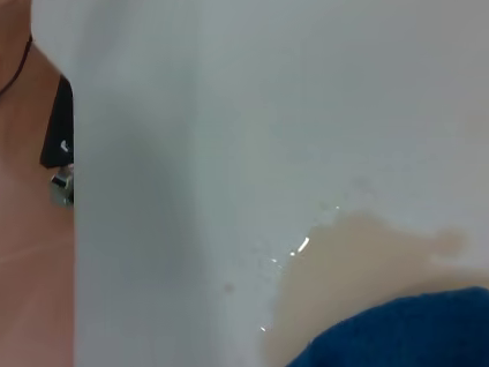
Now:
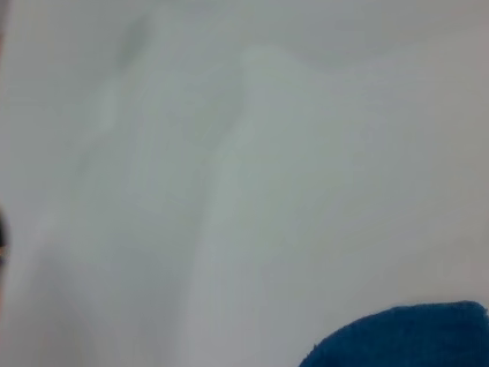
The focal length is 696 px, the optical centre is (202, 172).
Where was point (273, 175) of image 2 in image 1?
out of view
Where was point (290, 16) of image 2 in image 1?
out of view
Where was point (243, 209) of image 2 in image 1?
[284, 20]
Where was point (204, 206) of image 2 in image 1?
[247, 25]
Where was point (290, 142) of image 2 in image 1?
out of view
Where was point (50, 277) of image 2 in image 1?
[116, 109]
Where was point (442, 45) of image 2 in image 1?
out of view
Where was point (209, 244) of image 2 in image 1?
[256, 56]
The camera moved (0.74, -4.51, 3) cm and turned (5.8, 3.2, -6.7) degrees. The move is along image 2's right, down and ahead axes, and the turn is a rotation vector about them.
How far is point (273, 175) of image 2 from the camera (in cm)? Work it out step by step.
In image 1: out of view, so can't triangulate
Estimated depth ≈ 27.7 cm
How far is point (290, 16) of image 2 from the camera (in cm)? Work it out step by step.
In image 1: out of view, so can't triangulate
Estimated depth ≈ 31.8 cm
